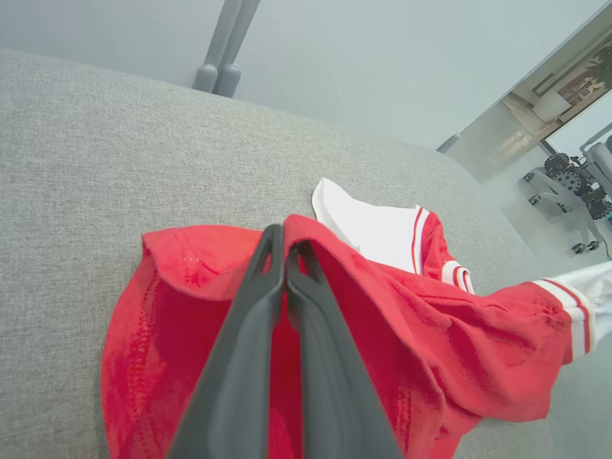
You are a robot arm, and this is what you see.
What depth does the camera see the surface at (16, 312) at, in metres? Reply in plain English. From the lens, the surface at (16, 312) is about 0.12m away.
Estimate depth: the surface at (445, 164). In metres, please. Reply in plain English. The surface at (445, 164) has a depth from the camera of 0.57m.
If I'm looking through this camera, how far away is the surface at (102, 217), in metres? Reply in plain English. Seen from the camera, the surface at (102, 217) lies at a depth of 0.17m.
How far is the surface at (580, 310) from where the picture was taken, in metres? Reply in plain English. Relative to the camera, the surface at (580, 310) sits at a depth of 0.24m.
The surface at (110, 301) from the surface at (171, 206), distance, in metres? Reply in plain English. The straight-line distance between the surface at (110, 301) and the surface at (171, 206) is 0.07m.
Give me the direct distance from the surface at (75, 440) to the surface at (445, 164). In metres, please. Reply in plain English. In the real scene, the surface at (75, 440) and the surface at (445, 164) are separated by 0.60m, point to point.
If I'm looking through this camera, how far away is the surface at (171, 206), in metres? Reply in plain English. From the look of it, the surface at (171, 206) is 0.19m from the camera.
